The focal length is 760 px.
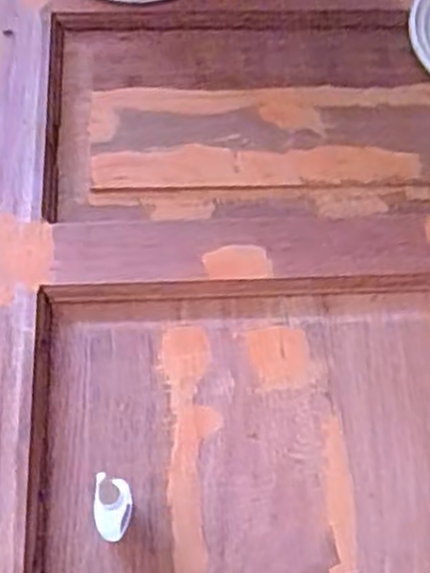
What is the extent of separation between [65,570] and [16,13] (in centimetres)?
54.5

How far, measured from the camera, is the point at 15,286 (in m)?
0.60

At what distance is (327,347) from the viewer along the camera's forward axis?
584mm

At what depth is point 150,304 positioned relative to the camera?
60.3cm

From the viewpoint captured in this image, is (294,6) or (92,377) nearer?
(92,377)

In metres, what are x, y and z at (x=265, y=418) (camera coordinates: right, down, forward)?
(0.037, 0.098, 0.548)

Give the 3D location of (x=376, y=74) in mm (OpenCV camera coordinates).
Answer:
(152, -197, 741)

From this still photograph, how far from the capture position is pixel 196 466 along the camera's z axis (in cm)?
53.0

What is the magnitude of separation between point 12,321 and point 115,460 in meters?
0.14

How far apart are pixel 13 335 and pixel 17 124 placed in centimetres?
22.4

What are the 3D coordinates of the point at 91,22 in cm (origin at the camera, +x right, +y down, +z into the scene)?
(-12.0, -25.4, 77.5)

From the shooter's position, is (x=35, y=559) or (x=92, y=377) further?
(x=92, y=377)

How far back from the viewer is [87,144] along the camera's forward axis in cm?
68.8

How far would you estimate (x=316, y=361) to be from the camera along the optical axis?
22.68 inches

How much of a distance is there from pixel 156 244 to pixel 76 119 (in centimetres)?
15.9

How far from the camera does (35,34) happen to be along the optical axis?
76.5 centimetres

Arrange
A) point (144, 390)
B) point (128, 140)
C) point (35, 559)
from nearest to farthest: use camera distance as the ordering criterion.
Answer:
point (35, 559) < point (144, 390) < point (128, 140)

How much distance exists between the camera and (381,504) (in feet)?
1.68

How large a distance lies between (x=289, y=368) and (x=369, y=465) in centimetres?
9.5

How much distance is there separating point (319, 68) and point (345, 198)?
0.15 m

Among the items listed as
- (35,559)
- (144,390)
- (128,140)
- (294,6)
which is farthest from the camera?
(294,6)

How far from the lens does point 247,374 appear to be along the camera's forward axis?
0.57 metres
